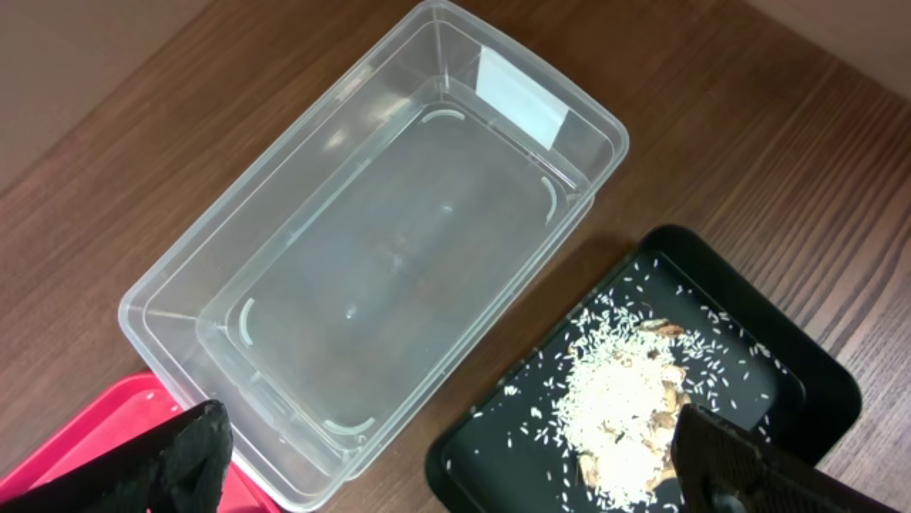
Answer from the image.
> Is the fingertip distance to the red tray seen at (134, 405) shorter than 20 cm? Yes or no?
no
